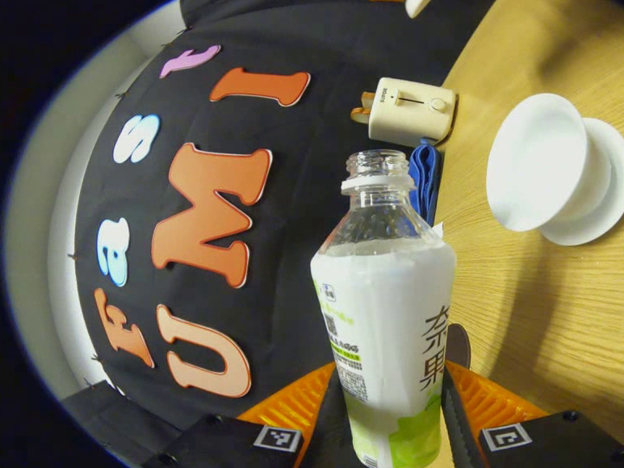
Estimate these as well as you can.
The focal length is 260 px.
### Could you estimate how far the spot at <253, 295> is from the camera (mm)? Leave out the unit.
622

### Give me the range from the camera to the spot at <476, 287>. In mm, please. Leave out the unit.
228

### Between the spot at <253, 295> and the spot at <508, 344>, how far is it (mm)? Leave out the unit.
572

